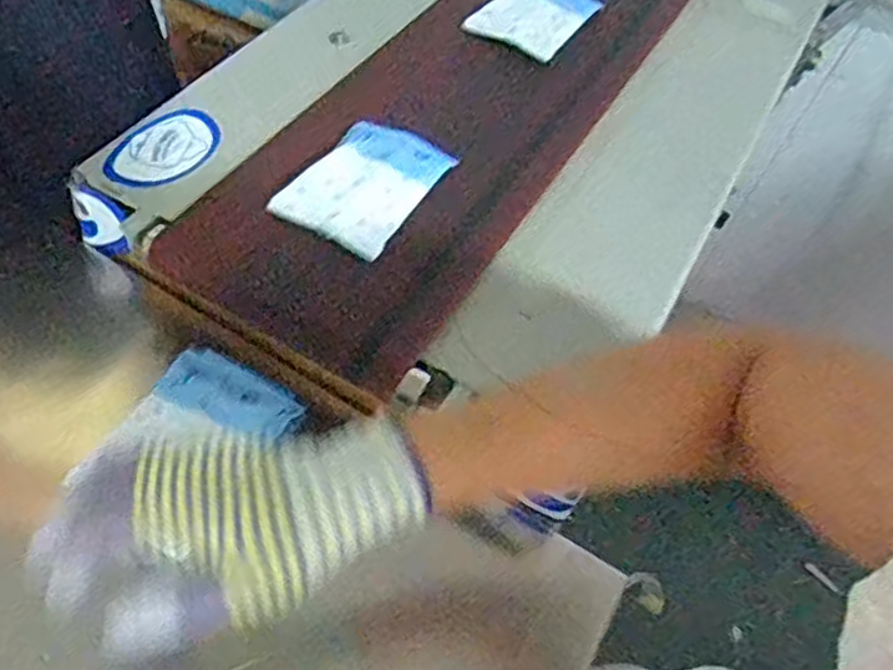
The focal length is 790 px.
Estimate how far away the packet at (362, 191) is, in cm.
57.8
